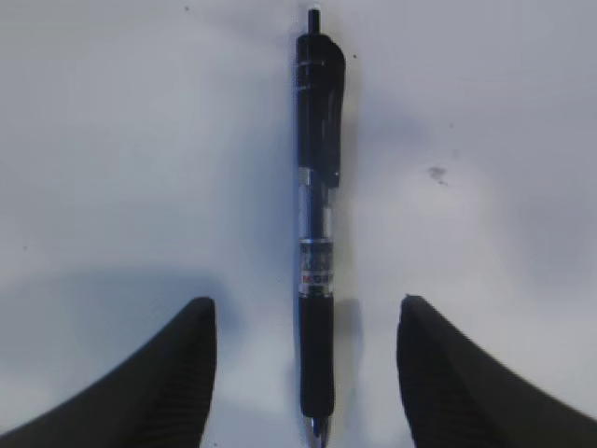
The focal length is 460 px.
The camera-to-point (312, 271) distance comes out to 5.6 in.
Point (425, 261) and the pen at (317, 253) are 1.4 in apart.
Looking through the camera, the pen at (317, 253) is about 5.6 in away.
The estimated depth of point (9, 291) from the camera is 6.1 in.
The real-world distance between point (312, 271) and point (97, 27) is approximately 4.2 in.
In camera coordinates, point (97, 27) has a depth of 6.0 in.
